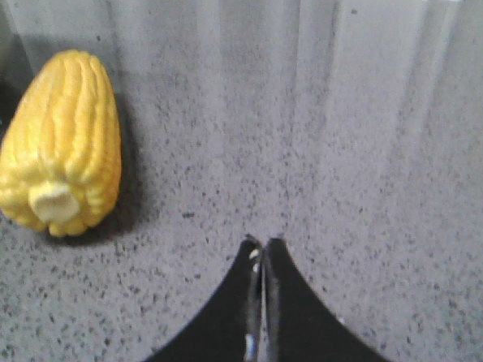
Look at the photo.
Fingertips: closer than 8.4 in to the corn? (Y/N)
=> Y
